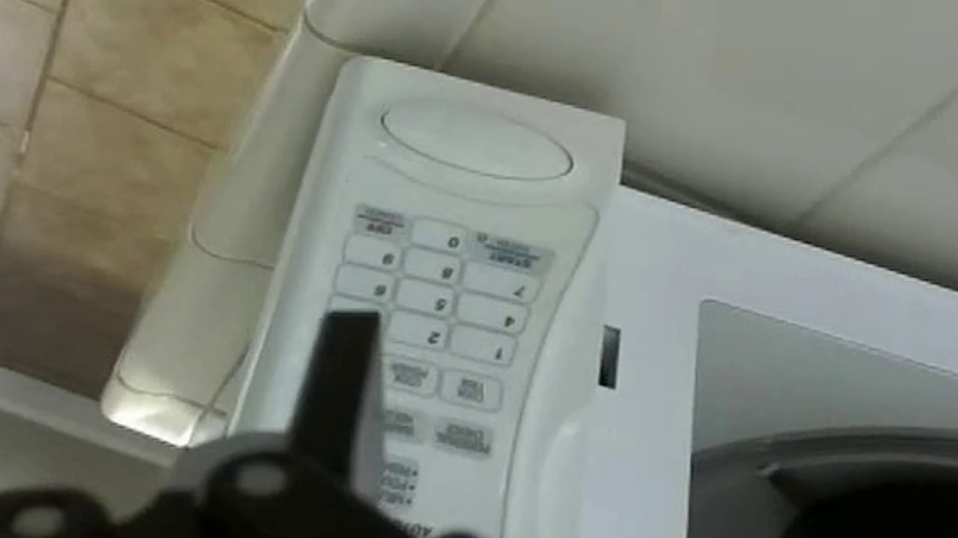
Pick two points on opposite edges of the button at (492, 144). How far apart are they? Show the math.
True size ≈ 6.5 cm
Endpoints: (383, 114), (572, 167)
Apparent size = sqrt((572 - 383)^2 + (167 - 114)^2) = 196 px
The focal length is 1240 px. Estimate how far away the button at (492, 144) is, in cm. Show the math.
Depth = focal length * true size / apparent size = 1240 * 6.5 / 196 = 41.1 cm
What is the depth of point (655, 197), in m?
0.489
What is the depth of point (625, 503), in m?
0.386
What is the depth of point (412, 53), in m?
0.445
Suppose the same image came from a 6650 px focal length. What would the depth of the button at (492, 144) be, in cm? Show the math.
Depth = focal length * true size / apparent size = 6650 * 6.5 / 196 = 220.5 cm
